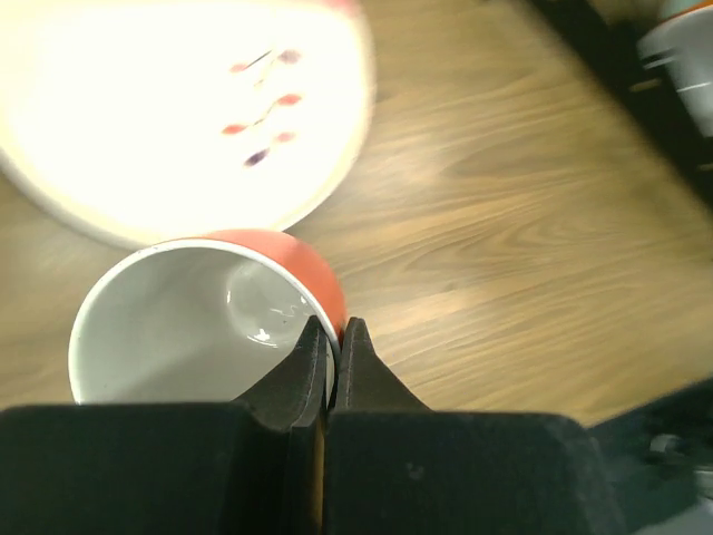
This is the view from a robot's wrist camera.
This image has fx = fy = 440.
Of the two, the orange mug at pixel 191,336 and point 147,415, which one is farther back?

orange mug at pixel 191,336

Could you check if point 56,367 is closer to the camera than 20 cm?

No.

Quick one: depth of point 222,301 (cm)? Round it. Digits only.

19

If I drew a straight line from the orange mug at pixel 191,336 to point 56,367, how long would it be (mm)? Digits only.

156

